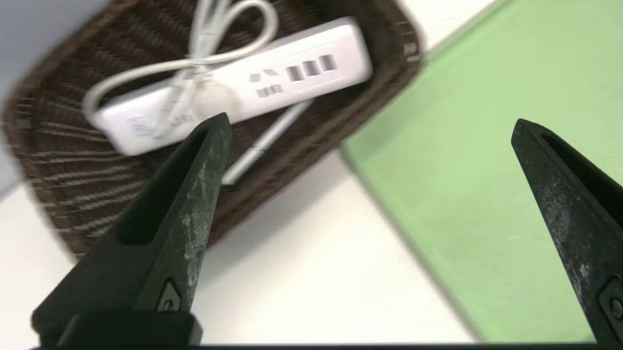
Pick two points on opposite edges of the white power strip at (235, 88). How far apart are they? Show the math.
Actual span: about 23.4 cm
Edge pixels: (105, 133), (364, 45)
Span in the image = sqrt((364 - 105)^2 + (133 - 45)^2) = 274 px
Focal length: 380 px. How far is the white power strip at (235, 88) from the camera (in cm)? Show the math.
Distance = focal length * actual span / span in the image = 380 * 23.4 / 274 = 32.5 cm
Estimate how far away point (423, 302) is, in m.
0.33
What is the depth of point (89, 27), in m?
0.29
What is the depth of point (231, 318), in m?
0.35
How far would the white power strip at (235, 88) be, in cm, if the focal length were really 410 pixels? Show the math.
Distance = focal length * actual span / span in the image = 410 * 23.4 / 274 = 35.0 cm
